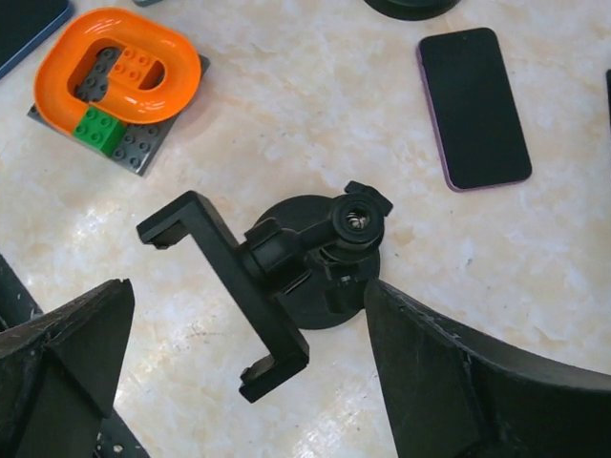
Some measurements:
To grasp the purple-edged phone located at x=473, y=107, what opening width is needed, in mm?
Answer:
approx. 73 mm
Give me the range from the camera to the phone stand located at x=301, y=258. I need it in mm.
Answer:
approx. 145 mm
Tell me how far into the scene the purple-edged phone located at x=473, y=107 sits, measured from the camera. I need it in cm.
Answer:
approx. 36.1 cm
